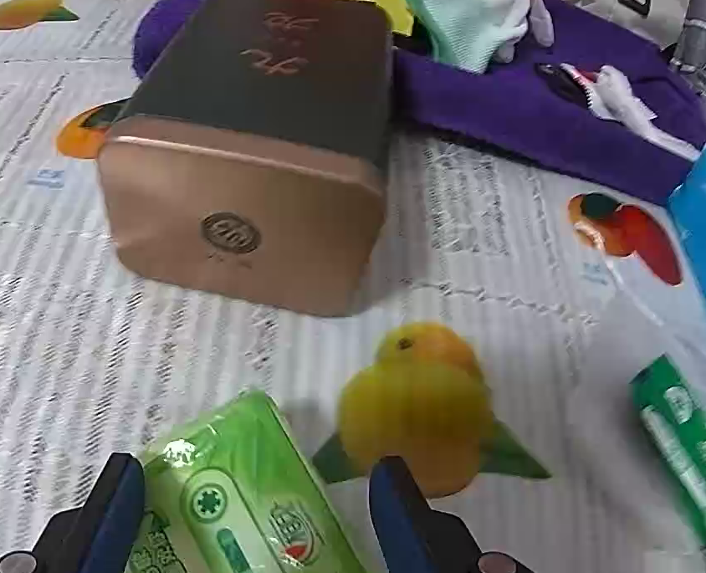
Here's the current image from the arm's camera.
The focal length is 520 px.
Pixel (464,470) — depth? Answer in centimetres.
About 15.6 cm
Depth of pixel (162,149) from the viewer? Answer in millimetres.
About 123 mm
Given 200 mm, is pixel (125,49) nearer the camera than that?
Nope
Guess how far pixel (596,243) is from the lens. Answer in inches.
About 9.5 in
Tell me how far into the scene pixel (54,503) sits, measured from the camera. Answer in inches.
About 4.6 in
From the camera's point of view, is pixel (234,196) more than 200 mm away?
Nope
